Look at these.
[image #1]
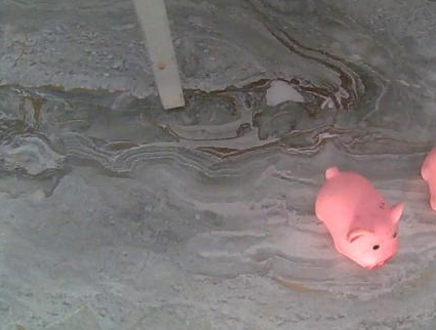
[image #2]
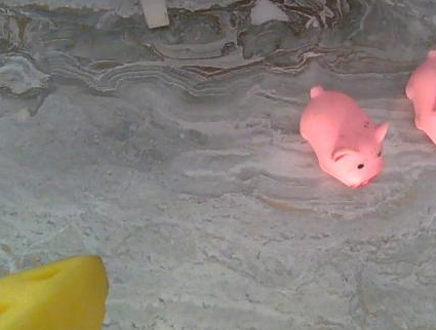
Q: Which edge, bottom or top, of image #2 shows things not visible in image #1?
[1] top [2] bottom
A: [2]
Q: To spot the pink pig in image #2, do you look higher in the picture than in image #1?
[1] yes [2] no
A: [1]
